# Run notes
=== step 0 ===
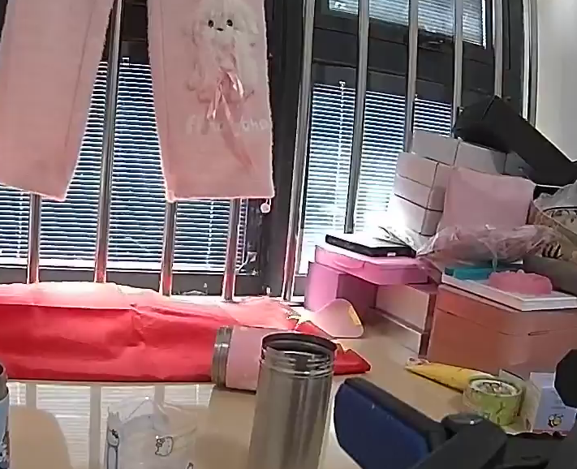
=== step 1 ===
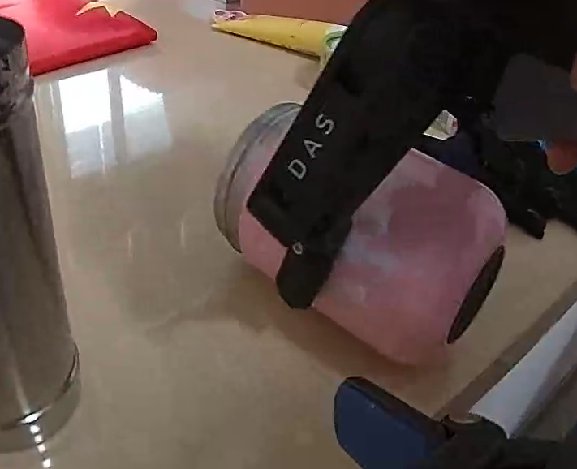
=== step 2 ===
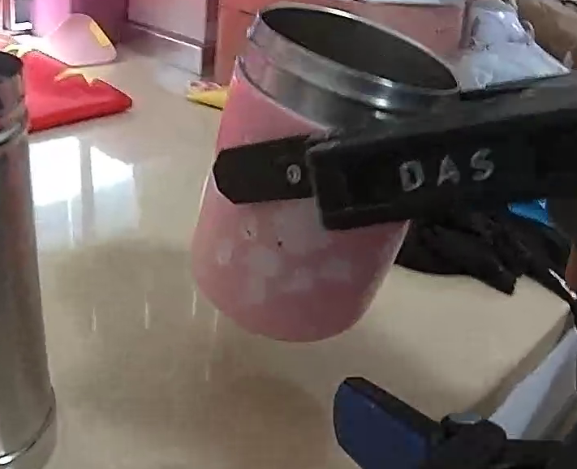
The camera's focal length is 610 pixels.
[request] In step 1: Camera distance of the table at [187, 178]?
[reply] 37.4 cm, roughly.
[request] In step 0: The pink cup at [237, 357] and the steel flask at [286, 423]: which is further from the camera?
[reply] The pink cup sits farther back.
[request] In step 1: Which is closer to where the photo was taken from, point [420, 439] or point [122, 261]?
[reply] point [420, 439]
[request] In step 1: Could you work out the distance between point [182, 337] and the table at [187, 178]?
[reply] 13.3 cm or so.
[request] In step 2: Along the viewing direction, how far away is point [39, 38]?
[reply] The depth is 78.7 cm.
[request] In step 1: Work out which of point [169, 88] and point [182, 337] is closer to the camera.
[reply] Going with point [182, 337].
